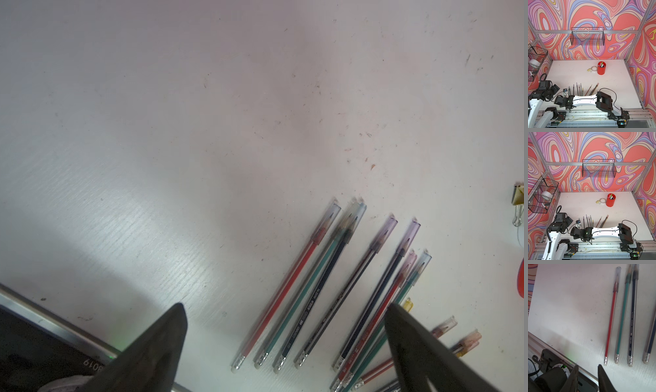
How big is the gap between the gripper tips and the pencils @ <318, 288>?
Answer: 169 mm
